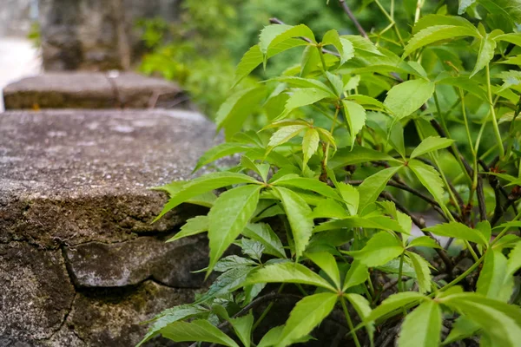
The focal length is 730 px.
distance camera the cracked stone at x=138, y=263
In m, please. 0.821 m
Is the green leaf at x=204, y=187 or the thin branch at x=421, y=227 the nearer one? the green leaf
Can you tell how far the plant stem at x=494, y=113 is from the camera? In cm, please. 76.9 cm
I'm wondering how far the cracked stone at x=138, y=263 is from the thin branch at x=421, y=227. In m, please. 0.317 m
